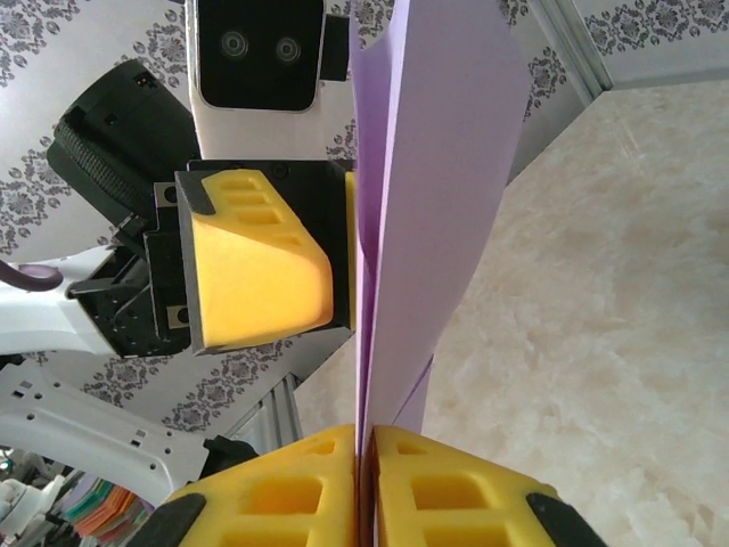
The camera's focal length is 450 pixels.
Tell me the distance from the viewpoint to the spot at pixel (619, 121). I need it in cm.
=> Around 63.1 cm.
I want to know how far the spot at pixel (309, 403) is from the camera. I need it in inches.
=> I'd say 26.8 in.
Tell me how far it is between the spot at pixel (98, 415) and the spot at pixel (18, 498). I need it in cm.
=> Roughly 101.1 cm in a straight line.
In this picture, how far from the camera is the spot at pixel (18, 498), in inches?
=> Estimated at 43.2 in.
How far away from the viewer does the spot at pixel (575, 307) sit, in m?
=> Approximately 0.458 m.
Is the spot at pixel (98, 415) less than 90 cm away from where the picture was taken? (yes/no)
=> yes
